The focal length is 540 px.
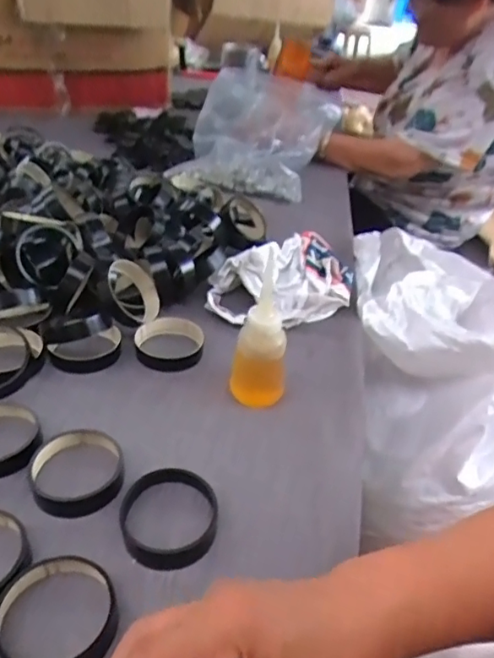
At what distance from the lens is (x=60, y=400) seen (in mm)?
475

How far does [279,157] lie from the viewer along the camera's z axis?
0.900 m

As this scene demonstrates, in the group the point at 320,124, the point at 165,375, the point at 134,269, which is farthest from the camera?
the point at 320,124

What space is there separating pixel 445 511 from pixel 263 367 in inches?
13.40

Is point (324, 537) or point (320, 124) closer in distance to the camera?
point (324, 537)

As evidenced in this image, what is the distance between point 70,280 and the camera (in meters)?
0.549

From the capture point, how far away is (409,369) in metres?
0.694

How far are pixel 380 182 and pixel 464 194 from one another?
0.666 feet

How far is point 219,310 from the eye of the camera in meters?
0.584

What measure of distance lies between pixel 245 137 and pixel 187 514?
76.8 cm

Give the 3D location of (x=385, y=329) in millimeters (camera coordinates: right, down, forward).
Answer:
(159, 1, 623)

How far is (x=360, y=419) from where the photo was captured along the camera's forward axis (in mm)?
493

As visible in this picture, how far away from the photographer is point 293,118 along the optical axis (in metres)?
1.017

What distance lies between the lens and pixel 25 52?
1.157 metres

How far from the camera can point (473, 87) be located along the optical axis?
104.0 centimetres

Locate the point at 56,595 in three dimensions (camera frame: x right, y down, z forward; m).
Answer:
(-0.119, 0.166, 0.338)

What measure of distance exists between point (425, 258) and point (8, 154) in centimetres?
68.4

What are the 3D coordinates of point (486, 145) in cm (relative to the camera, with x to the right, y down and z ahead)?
(50.2, -38.4, 114.1)

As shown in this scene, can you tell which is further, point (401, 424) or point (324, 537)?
point (401, 424)

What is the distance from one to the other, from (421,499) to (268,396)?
282mm

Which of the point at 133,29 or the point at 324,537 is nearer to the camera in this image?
the point at 324,537

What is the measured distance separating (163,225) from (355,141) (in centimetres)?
53.2

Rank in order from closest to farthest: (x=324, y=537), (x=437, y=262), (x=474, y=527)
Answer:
(x=474, y=527) → (x=324, y=537) → (x=437, y=262)
